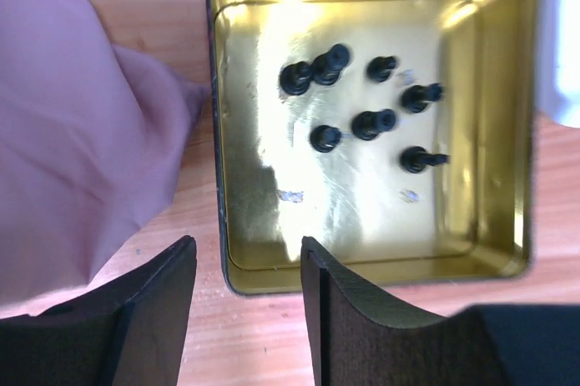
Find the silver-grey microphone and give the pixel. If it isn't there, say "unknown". unknown
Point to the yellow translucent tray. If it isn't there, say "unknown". 489,208
